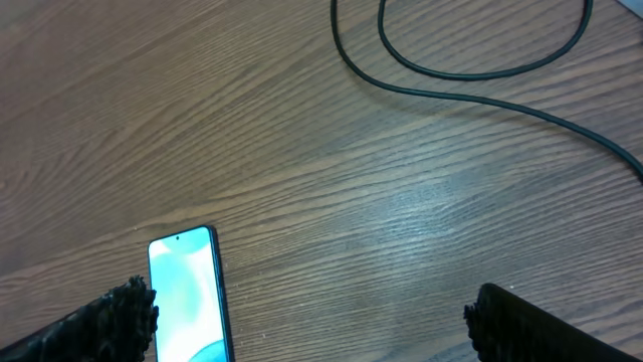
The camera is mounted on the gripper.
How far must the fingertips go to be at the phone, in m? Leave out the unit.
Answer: 0.242
